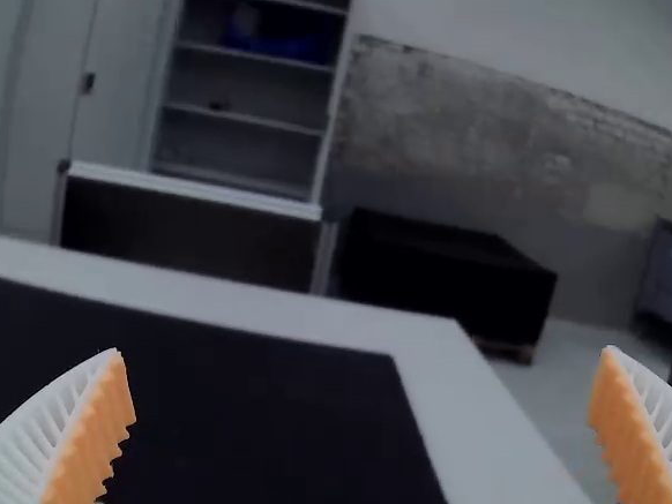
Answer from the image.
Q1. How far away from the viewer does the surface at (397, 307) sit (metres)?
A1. 3.123 m

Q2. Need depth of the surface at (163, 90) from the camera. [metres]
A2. 3.327 m

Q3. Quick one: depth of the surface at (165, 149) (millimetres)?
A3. 3796 mm

